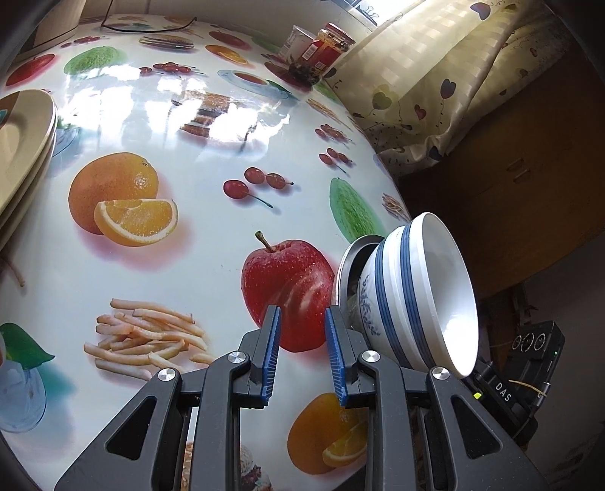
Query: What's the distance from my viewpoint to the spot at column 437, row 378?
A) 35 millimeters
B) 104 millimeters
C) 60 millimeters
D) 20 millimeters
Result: C
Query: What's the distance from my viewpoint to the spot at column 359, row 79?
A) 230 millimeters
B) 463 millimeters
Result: B
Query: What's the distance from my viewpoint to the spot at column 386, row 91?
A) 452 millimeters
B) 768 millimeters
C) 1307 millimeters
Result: A
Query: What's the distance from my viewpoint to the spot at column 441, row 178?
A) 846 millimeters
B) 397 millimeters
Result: A
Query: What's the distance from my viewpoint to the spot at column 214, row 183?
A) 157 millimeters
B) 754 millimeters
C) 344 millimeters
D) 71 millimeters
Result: A
